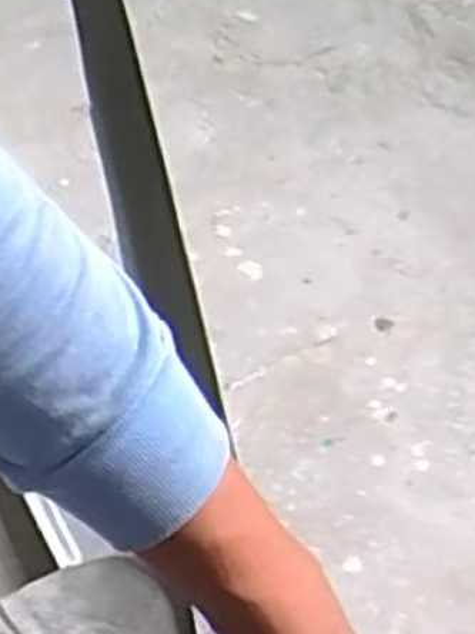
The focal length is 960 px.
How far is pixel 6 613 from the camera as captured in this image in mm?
491

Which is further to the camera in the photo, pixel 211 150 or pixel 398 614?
pixel 211 150

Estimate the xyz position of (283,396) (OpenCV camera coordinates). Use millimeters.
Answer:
(30, 52, 617)

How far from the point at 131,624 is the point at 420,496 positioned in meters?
0.20

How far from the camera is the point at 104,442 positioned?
0.33m

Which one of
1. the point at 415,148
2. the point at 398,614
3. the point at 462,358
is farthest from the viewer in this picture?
the point at 415,148

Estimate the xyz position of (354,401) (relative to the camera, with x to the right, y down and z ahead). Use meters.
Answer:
(0.075, 0.054, 0.609)

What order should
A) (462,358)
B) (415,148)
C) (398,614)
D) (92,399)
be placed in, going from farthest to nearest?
(415,148), (462,358), (398,614), (92,399)

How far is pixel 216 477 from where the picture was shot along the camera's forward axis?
345 mm

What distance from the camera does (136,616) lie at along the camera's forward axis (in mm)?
472

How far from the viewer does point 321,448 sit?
591 mm

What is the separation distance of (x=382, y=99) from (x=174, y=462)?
0.49 meters

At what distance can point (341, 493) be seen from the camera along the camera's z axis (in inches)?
22.53

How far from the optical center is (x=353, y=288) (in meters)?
0.66

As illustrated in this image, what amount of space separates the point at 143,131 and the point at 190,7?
0.28m

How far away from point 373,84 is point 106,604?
18.51 inches

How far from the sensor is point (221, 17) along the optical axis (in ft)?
2.69

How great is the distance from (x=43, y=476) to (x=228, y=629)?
89 millimetres

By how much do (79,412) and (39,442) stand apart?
18 millimetres

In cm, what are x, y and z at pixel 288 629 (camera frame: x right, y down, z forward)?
(1.9, 11.6, 34.8)

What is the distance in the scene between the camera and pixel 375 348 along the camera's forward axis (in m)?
0.63

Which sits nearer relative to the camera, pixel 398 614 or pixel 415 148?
pixel 398 614
